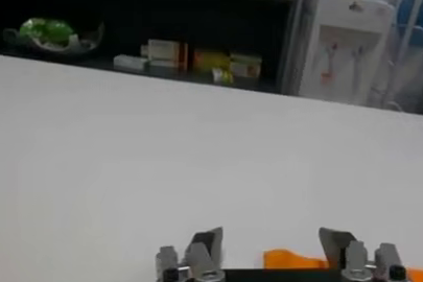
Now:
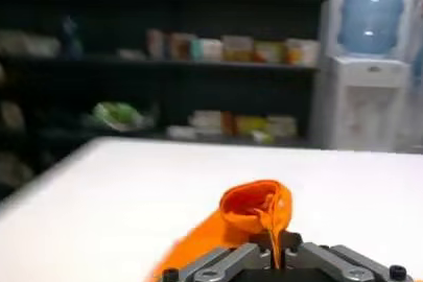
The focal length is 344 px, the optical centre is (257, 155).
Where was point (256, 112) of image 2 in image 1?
[218, 46]
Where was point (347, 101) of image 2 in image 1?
[321, 44]
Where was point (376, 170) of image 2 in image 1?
[338, 130]
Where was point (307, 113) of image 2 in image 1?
[277, 54]
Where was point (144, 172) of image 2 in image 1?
out of view
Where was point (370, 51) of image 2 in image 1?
out of view
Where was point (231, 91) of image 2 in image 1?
[191, 19]
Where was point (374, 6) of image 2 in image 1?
out of view
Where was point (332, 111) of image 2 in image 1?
[303, 53]
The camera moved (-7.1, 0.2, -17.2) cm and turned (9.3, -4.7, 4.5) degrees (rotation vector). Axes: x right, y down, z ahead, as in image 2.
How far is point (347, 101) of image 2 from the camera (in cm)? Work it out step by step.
Match in image 1: (321, 44)
Lens distortion: small
Corrected for the turn = (321, 44) rotated by (-9.3, 4.7, -4.5) degrees = (341, 96)
Disparity in x = 341 - 347 = -6 px, too small to triangulate
Depth ≈ 151.6 cm
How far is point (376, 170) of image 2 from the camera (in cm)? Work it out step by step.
Match in image 1: (338, 130)
Lens distortion: small
Corrected for the turn = (338, 130) rotated by (-9.3, 4.7, -4.5) degrees = (368, 178)
Disparity in x = 368 - 376 = -8 px, too small to triangulate
Depth ≈ 60.9 cm
